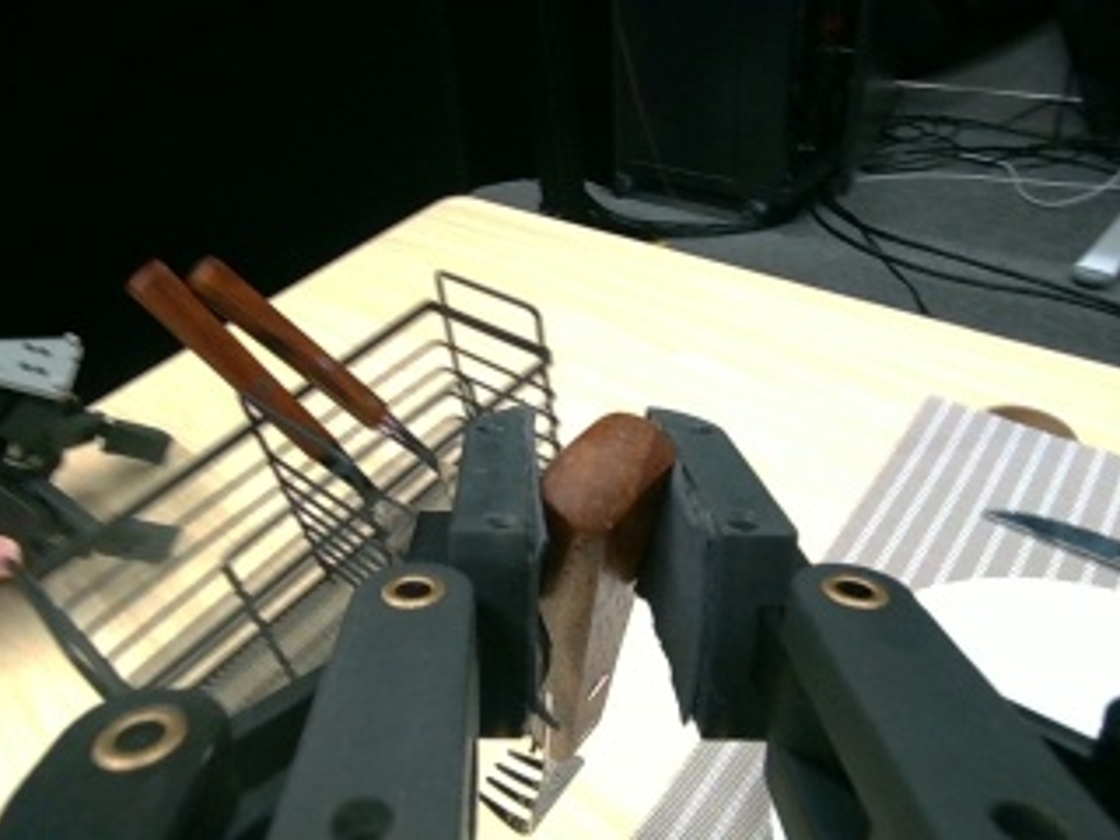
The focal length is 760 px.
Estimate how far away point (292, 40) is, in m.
1.285
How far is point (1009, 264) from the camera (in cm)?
159.8
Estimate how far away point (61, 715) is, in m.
0.377
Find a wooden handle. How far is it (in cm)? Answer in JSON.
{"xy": [215, 281], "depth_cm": 29.3}
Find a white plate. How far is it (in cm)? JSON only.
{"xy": [1069, 642], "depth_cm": 29.4}
